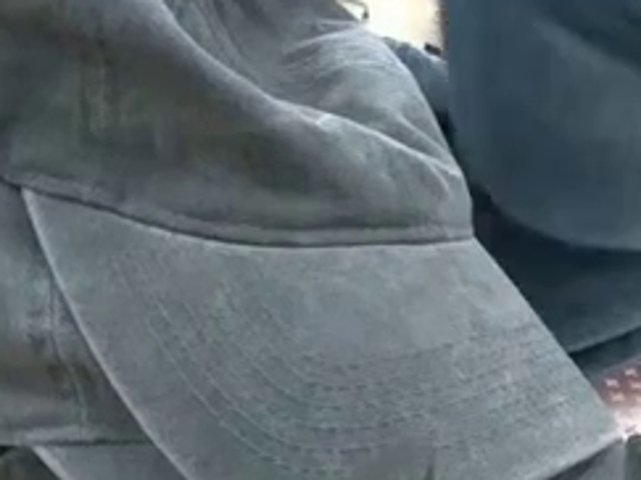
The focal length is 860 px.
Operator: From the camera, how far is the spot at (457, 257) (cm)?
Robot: The depth is 25.7cm.
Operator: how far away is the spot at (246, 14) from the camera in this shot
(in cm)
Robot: Roughly 30.3cm.
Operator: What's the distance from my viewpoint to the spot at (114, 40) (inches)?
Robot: Close to 8.0in.
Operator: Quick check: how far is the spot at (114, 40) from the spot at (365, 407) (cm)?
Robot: About 10.2cm apart.
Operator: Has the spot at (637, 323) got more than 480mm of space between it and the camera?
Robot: no
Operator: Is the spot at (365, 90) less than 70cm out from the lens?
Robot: yes
